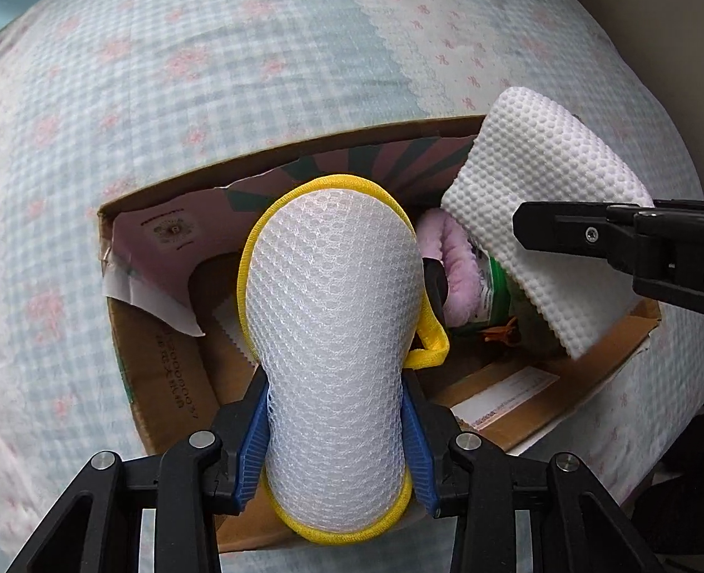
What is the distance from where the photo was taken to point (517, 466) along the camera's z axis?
0.228 feet

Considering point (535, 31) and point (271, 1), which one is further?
point (535, 31)

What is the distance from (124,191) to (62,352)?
14.2cm

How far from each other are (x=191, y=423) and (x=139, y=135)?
0.242m

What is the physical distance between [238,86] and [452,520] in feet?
1.350

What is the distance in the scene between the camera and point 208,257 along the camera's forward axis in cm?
21.8

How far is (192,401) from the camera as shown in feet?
0.550

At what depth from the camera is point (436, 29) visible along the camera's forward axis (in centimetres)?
30.4

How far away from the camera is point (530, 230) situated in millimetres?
117

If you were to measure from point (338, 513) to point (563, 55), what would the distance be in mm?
565

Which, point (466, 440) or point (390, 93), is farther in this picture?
point (390, 93)

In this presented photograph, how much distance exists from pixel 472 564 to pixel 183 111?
33.1cm

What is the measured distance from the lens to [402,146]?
17.6 centimetres

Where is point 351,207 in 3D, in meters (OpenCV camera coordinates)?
(0.000, -0.023, 0.097)

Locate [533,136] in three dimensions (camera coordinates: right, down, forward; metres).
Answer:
(0.073, -0.060, 0.115)

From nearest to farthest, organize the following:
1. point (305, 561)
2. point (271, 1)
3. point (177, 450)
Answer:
point (177, 450) → point (305, 561) → point (271, 1)

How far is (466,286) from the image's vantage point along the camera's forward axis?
21.2 cm

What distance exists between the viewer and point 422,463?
7.6cm

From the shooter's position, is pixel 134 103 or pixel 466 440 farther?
pixel 134 103

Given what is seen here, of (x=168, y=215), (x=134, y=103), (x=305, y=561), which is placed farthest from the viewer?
(x=134, y=103)

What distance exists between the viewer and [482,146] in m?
0.137

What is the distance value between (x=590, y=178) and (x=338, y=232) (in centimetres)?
9.6

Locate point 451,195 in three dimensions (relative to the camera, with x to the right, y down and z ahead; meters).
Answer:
(0.047, -0.042, 0.151)
